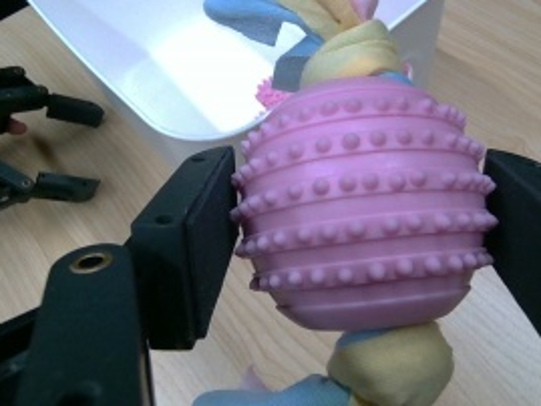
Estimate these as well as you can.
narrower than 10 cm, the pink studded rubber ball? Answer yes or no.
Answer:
Yes
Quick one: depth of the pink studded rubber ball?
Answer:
From the viewpoint of this photo, the pink studded rubber ball is 7.4 cm away.
